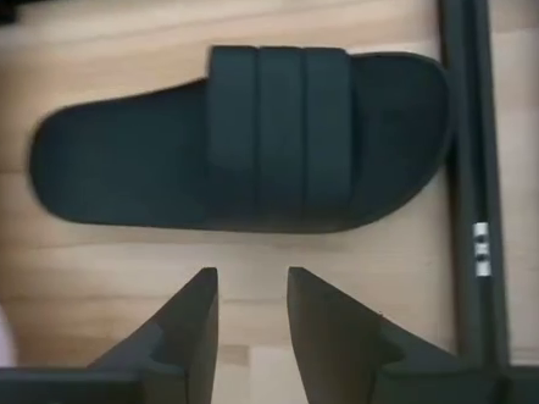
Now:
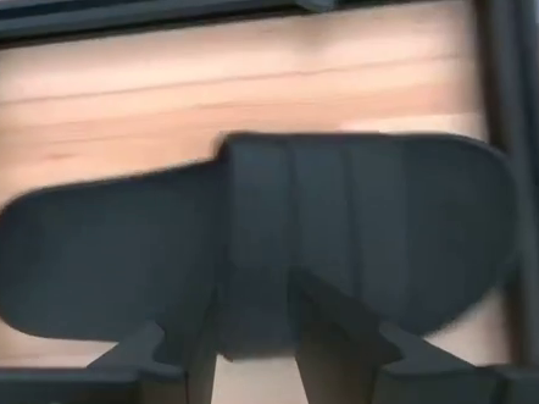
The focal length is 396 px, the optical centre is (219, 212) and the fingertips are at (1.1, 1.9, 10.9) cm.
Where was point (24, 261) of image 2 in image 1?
[60, 163]
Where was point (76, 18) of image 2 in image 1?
out of view
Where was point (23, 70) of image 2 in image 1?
[61, 17]
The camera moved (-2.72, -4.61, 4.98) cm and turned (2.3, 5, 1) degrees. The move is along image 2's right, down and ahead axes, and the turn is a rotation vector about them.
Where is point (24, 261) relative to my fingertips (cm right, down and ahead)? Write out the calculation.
In image 1: (60, 163)
Lens distortion: small
Without the rotation = (60, 163) rotated by (-2.3, -5, -1) degrees = (18, 181)
Disparity in y = 181 - 261 = -80 px
Pixels from centre = 181 - 212 = -31 px
Depth = (focal length * move down - pixels from centre * move ahead) / disparity = (396 * (-4.61) - (-31) * 4.98) / (-80) = (-1825.56 - (-154.38)) / (-80) = -1671.18 / (-80) = 20.9 cm
Right of the camera = (x - centre x) * depth / focal length = (24 - 219) * 20.9 / 396 = -10.3 cm
Down from the camera = (y - centre y) * depth / focal length = (261 - 212) * 20.9 / 396 = 2.6 cm
From the fingertips = (right, down, depth) - fingertips = (-10.3, 2.6, 20.9) - (1.1, 1.9, 10.9) = (-11.4, 0.7, 10.0) cm
If I closed now, would that point be between the fingertips? no
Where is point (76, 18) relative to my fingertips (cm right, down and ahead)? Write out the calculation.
In image 1: out of view, so can't triangulate
Estimated depth ≈ 22.2 cm
Right of the camera = (x - centre x) * depth / focal length = (76 - 219) * 22.2 / 396 = -8.0 cm
Down from the camera = (y - centre y) * depth / focal length = (18 - 212) * 22.2 / 396 = -10.9 cm
From the fingertips = (right, down, depth) - fingertips = (-8.0, -10.9, 22.2) - (1.1, 1.9, 10.9) = (-9.1, -12.8, 11.3) cm
If I closed now, would that point be between the fingertips? no
